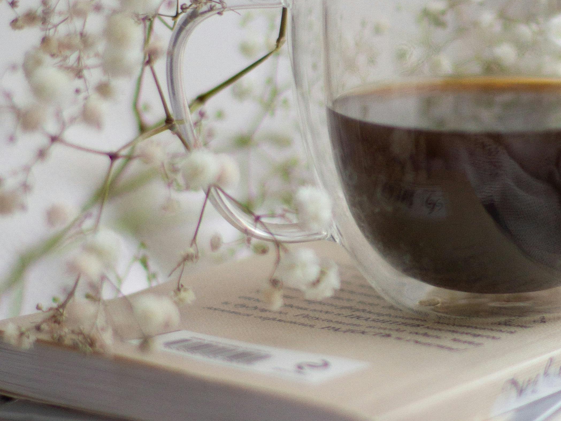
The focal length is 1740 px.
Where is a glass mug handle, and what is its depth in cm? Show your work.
Pixel: (191, 140)
Opposite edges: (191, 8), (262, 241)
Apparent size = √((262 − 191)² + (241 − 8)²) = 244 px
Physical size ≈ 5.7 cm
Depth = focal length × physical size ÷ apparent size = 1740 × 5.7 ÷ 244 = 40.6 cm
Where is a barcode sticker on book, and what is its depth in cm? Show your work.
Pixel: (261, 358)
Opposite edges: (156, 341), (366, 368)
Apparent size = √((366 − 156)² + (368 − 341)²) = 212 px
Physical size ≈ 4.6 cm
Depth = focal length × physical size ÷ apparent size = 1740 × 4.6 ÷ 212 = 37.8 cm
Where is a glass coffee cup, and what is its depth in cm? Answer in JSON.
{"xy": [487, 95], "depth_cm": 38.4}
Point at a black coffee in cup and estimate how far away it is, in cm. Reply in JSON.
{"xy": [493, 176], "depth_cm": 37.6}
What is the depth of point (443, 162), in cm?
37.7
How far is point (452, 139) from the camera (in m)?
0.376
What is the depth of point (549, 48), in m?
0.387
